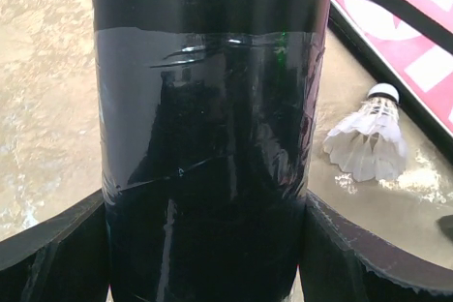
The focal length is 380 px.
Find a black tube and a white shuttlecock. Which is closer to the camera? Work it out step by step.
Black tube: pixel (210, 15), depth ≈ 7.9 cm
White shuttlecock: pixel (365, 143), depth ≈ 29.0 cm
Depths: 7.9 < 29.0
Answer: black tube
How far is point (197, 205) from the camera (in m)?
0.092
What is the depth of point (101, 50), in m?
0.094
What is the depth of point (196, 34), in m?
0.080
